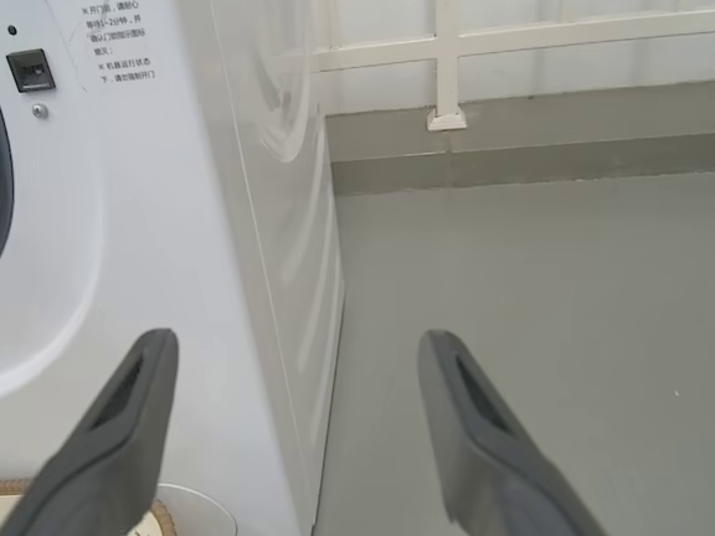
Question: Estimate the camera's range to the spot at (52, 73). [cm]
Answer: 32.6

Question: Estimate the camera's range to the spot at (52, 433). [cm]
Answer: 46.4

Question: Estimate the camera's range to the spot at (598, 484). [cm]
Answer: 63.0

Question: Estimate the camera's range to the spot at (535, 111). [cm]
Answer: 134.9

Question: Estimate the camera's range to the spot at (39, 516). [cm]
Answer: 6.6

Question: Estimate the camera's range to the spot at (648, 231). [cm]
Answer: 102.5

